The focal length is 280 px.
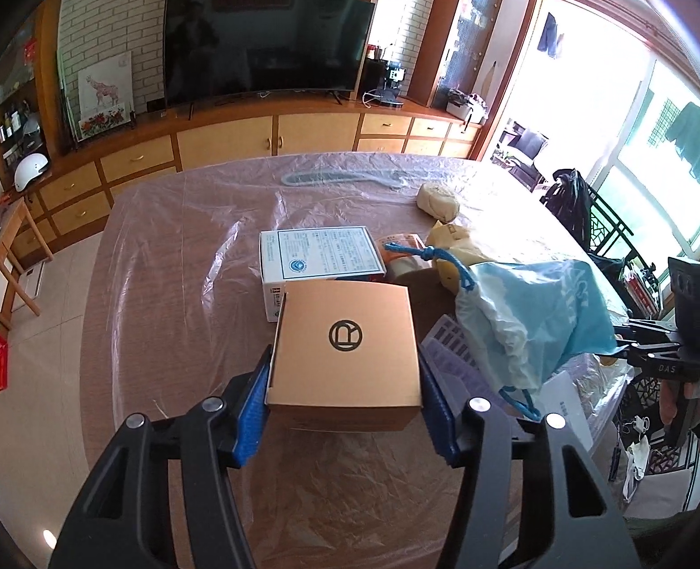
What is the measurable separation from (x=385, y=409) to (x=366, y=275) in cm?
9.5

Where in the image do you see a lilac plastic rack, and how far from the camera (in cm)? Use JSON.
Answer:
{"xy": [454, 352], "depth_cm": 15.6}

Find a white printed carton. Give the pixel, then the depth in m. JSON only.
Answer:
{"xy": [320, 254], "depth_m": 0.172}

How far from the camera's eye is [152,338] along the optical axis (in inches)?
6.07

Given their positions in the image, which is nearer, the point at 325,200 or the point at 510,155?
the point at 325,200

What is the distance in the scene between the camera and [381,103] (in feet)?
5.575

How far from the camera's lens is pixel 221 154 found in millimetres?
1315

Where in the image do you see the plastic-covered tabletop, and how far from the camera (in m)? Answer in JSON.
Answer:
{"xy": [177, 281], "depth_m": 0.187}

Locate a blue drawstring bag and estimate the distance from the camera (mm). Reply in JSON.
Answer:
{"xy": [539, 317], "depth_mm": 130}

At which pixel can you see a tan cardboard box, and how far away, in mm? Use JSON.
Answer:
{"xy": [345, 344], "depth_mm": 101}

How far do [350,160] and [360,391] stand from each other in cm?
33.9

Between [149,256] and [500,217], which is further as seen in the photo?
[500,217]

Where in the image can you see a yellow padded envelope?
(459, 254)

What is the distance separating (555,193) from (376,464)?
2114mm

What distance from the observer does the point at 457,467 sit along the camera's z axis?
6.2 cm

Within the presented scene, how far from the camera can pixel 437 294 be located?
221 mm

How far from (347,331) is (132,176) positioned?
1654 millimetres

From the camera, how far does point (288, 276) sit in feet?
0.513

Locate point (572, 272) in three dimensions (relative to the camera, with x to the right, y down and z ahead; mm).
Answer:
(150, -8, 140)

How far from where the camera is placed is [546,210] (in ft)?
1.420

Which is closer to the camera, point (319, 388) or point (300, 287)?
point (319, 388)

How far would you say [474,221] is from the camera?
325 millimetres

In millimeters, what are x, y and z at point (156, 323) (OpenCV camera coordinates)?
(-140, 28, 161)
